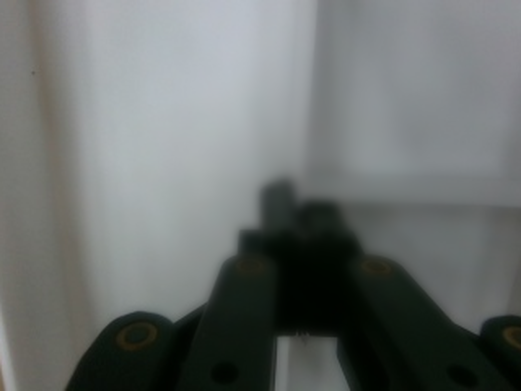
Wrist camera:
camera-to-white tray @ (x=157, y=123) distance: 137 millimetres.
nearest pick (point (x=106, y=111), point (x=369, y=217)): Point (x=106, y=111).
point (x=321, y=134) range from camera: 140 millimetres.
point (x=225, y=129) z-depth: 139 millimetres.
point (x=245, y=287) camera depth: 66 millimetres.
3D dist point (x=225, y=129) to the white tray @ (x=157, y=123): 27 millimetres.
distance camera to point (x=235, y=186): 152 millimetres.
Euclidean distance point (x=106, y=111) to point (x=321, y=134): 85 millimetres.
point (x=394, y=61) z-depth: 124 millimetres.
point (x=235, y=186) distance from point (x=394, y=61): 77 millimetres.
